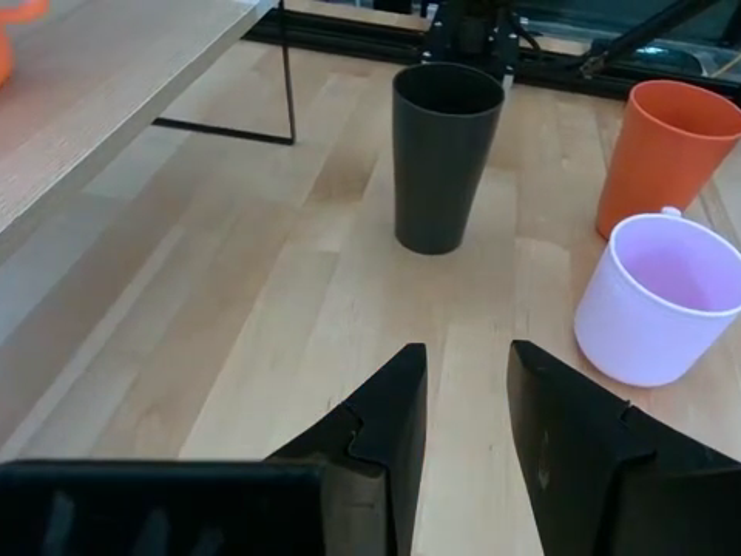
**Question:** 4.7in of clearance, enough for the black cup?
A) Yes
B) No
**Answer:** A

**Question:** Along whichever side is longest, how long is the black cup?
A) 11in
B) 41in
C) 6in
D) 21in
**Answer:** C

